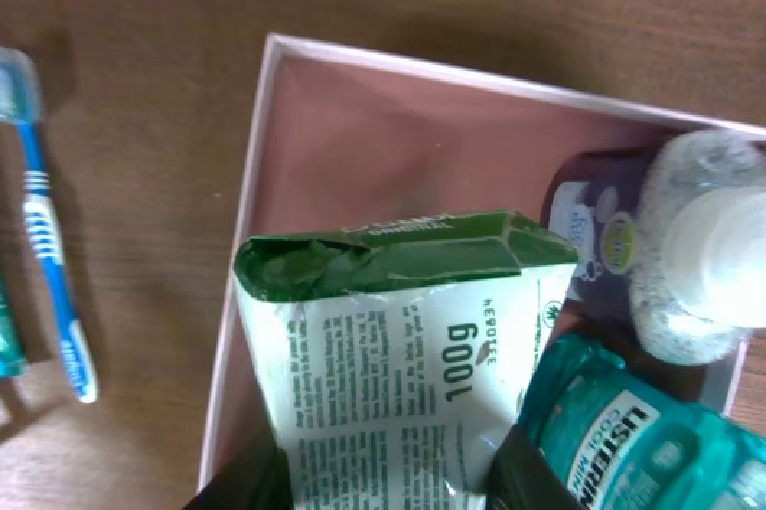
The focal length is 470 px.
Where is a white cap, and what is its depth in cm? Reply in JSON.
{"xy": [746, 238], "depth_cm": 13.1}
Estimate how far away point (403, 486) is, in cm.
6.2
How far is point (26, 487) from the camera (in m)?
0.273
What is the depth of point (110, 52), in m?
0.248
